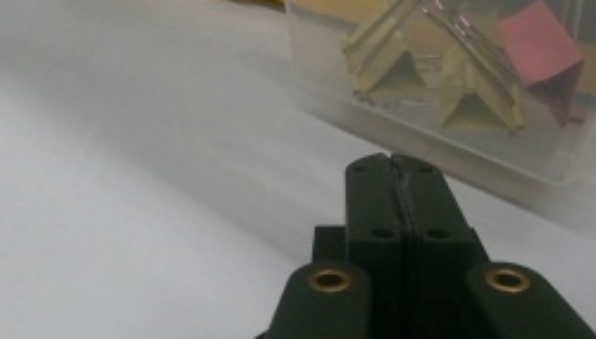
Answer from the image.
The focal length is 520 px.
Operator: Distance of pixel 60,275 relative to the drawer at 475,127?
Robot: Somewhere around 5.8 inches.
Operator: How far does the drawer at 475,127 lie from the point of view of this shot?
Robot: Maybe 6.6 inches.
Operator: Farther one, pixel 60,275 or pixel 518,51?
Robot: Pixel 60,275 is more distant.
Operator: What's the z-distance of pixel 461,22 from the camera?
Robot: The depth is 5.9 inches.
